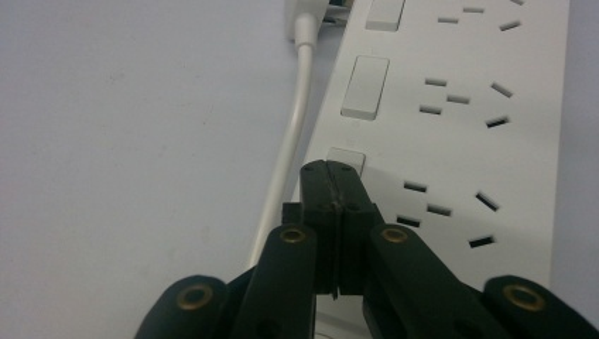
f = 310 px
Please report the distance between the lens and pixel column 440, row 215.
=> About 4.1 inches
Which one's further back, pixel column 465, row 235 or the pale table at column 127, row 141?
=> The pale table at column 127, row 141
